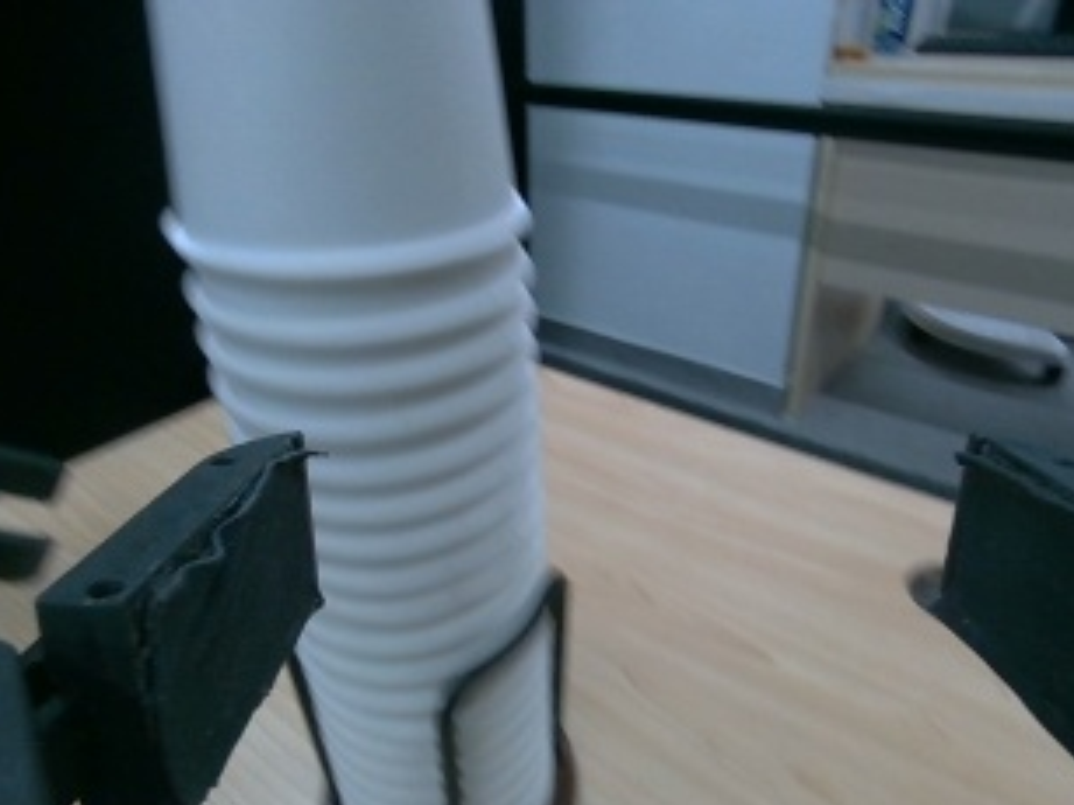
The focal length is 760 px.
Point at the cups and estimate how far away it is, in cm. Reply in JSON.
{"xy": [365, 435], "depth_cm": 17.7}
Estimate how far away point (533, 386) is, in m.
0.211
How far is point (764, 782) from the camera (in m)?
0.331
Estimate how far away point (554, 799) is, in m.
0.312
